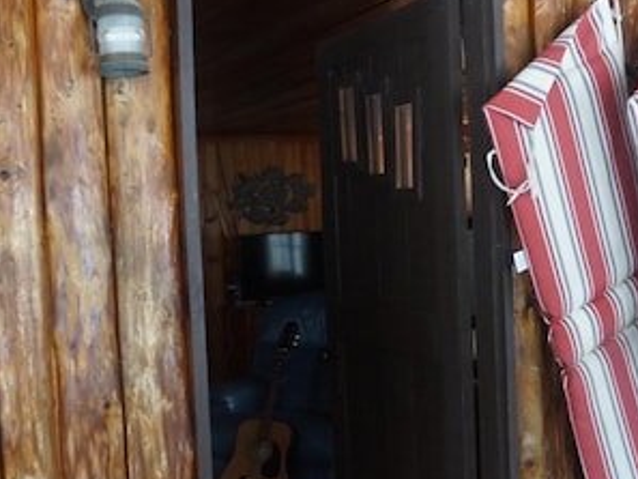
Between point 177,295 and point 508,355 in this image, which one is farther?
point 508,355

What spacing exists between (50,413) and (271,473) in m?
2.55

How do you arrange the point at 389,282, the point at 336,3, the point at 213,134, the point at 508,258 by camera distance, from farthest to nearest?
the point at 213,134 > the point at 336,3 > the point at 389,282 > the point at 508,258

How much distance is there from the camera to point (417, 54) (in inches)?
94.1

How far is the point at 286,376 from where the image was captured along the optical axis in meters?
4.38

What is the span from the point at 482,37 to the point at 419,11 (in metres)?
0.24

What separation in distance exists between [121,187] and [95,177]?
0.19ft

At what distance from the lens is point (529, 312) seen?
2.22 meters

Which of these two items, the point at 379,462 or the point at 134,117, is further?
the point at 379,462

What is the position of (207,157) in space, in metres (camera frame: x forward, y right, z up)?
(7.05, -0.95, 0.69)

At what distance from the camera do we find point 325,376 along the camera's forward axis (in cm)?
442

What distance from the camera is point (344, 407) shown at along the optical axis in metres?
2.90

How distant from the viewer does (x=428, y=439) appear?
246cm

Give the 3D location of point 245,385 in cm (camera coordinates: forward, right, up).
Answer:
(443, -39, -79)

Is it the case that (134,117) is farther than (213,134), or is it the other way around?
(213,134)

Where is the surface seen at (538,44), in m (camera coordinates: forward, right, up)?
(2.25, 0.58, 0.52)

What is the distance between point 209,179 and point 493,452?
514cm

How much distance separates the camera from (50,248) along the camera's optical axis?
174 cm

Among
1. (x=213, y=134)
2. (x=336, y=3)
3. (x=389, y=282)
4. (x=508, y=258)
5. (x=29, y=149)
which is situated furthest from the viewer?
(x=213, y=134)

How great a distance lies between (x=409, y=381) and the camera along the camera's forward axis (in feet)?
8.34

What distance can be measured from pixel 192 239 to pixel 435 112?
86 centimetres

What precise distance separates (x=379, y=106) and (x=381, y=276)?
21.1 inches

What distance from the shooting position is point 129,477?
1.80m
